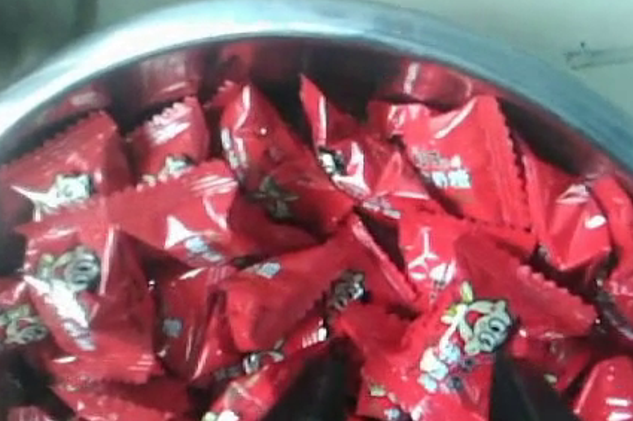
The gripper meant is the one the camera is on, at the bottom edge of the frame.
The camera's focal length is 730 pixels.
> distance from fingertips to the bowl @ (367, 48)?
6.8 centimeters in a straight line.
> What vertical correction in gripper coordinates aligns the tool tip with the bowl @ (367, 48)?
Move the gripper 5.2 centimeters up.
